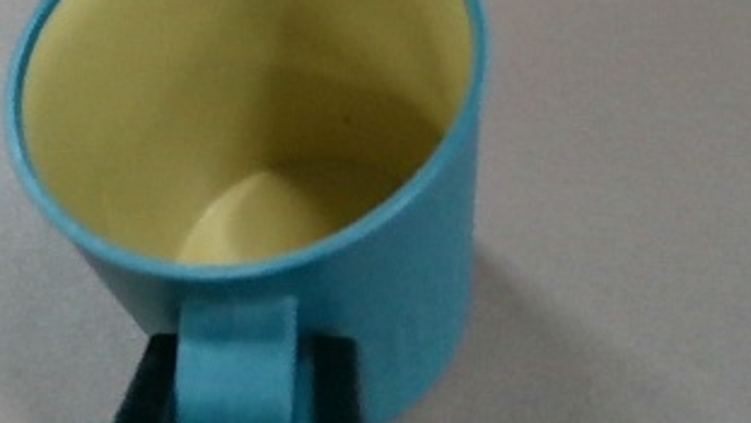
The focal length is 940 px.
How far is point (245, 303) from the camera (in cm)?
14.1
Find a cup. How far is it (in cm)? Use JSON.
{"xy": [247, 76], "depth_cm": 21.1}
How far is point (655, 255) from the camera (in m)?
0.225
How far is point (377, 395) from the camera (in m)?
0.188
